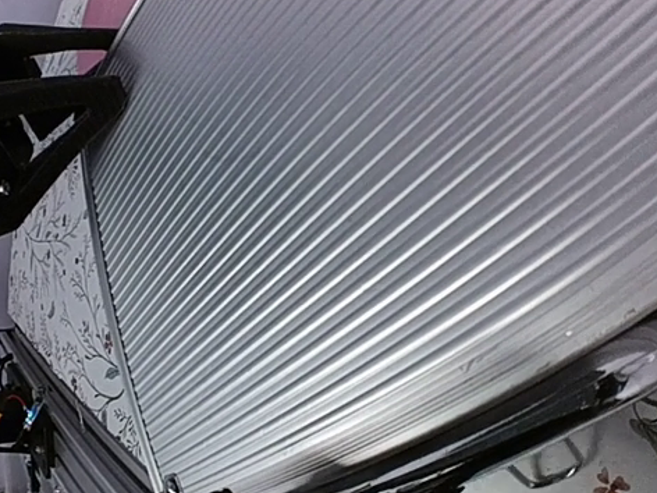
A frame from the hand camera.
Along the viewing direction, how far away is the point at (639, 237)? Tell me briefly.
Depth: 62 mm.
I want the one farther from the camera, the point at (25, 89) or the point at (319, 45). Tell me briefly.
The point at (25, 89), I'd say.
please estimate depth for the point at (38, 94)
Tell me briefly.
Roughly 152 mm from the viewpoint.
How far away does the point at (177, 77) sit from the point where this was shot? Tell me briefly.
It's roughly 148 mm from the lens.
